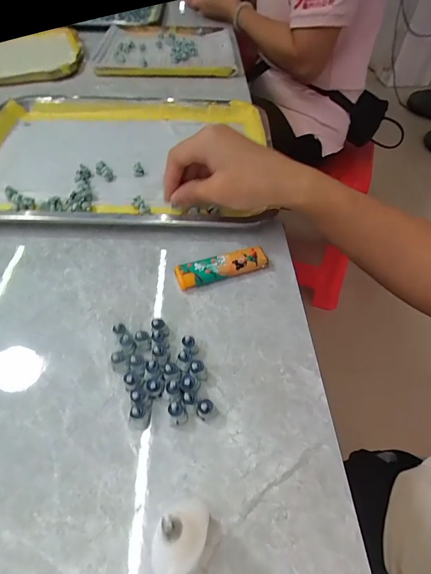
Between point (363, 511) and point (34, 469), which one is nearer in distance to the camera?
point (34, 469)

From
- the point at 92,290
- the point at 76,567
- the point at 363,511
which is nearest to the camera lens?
the point at 76,567

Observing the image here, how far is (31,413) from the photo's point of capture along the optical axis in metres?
0.212

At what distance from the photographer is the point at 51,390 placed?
0.223 m

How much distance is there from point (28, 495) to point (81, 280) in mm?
154

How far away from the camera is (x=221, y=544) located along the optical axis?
0.173 meters

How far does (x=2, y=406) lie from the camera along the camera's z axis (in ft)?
0.706

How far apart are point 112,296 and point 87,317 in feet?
0.085

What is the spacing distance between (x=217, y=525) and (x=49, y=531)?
8.6cm

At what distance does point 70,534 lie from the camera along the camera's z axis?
0.174m

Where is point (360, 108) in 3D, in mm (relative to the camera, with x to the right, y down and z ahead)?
(369, -454, 863)

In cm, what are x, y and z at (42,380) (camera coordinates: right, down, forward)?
(-11.5, 6.2, 22.7)

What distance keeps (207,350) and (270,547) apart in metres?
0.117

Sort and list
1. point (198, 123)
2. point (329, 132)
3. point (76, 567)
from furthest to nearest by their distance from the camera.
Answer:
point (329, 132) → point (198, 123) → point (76, 567)

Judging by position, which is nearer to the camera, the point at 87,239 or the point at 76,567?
the point at 76,567

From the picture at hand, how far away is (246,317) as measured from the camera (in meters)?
0.262

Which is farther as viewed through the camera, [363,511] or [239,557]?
[363,511]

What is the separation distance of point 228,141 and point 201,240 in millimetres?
88

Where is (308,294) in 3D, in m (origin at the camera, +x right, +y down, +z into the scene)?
(0.337, 0.028, 1.230)

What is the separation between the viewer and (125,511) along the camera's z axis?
181 mm

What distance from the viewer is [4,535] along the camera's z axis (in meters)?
0.174

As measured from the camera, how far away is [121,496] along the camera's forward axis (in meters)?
0.185

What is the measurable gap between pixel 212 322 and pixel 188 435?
0.273 feet
